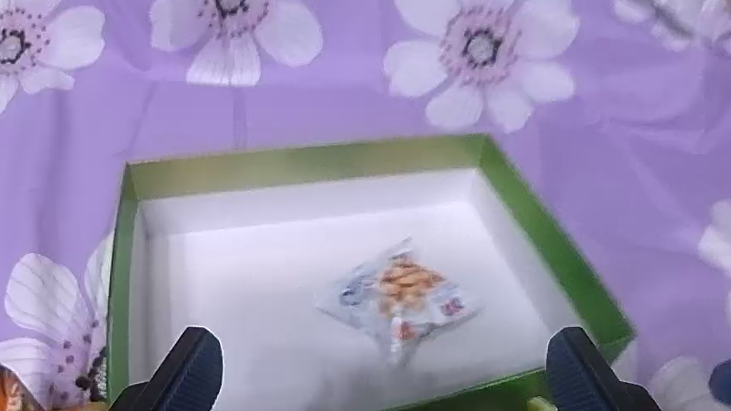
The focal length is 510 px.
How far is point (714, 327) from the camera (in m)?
0.354
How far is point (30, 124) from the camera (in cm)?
41.1
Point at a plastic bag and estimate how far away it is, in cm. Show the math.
Position in the image: (389, 297)
Endpoints: (368, 262), (421, 340)
Span in pixels = sqrt((421 - 368)^2 + (340 - 262)^2) = 94 px
Physical span: about 5.8 cm
Distance = focal length * physical span / span in pixels = 510 * 5.8 / 94 = 31.5 cm
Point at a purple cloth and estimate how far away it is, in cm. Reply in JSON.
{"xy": [112, 35], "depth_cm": 52.5}
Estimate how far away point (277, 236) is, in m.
0.374
